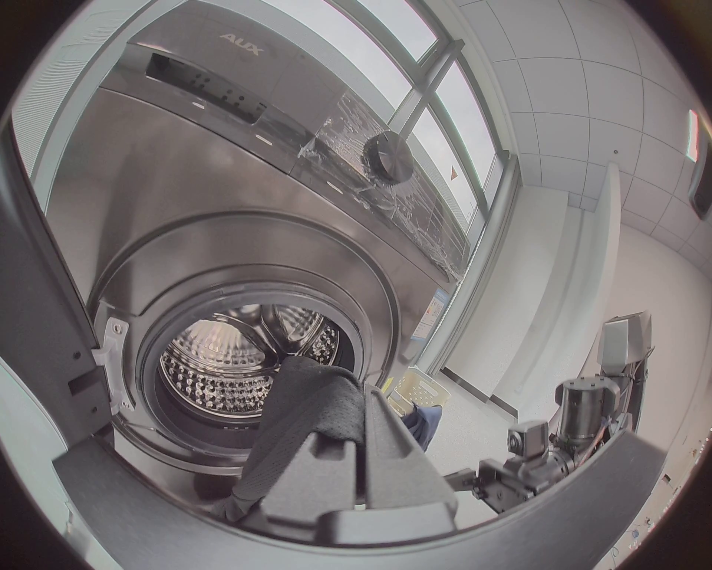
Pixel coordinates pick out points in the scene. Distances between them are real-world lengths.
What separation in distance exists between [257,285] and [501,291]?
253.1cm

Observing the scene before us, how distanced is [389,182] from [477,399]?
8.225 ft

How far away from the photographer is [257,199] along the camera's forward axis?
145 millimetres

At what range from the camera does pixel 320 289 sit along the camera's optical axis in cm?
22.1

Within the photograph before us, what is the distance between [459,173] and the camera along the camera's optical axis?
142.2 cm

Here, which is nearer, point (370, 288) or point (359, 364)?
point (370, 288)

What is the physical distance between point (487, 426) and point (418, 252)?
195.2 cm

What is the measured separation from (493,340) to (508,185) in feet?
5.885

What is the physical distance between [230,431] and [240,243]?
34.2 centimetres

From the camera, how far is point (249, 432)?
10.95 inches

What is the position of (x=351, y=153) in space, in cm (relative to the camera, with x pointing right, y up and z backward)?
(-0.3, 12.6, -16.4)

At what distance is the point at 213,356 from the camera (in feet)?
1.348

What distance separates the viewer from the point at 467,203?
1.656 m

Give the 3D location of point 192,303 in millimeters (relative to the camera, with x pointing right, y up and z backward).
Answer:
(-147, -17, -142)

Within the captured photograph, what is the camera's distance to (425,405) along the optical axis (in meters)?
0.858

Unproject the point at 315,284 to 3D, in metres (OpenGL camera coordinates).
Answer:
(-0.045, 0.000, -0.215)

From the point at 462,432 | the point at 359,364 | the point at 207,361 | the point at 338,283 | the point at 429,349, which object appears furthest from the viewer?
the point at 429,349

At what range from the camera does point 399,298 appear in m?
0.295

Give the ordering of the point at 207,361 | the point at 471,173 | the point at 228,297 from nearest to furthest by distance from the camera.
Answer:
the point at 228,297, the point at 207,361, the point at 471,173

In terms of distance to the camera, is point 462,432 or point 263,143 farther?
point 462,432

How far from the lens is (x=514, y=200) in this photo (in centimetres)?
188.8

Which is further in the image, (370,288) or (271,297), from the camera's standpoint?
(370,288)

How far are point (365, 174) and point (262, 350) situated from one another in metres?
0.540
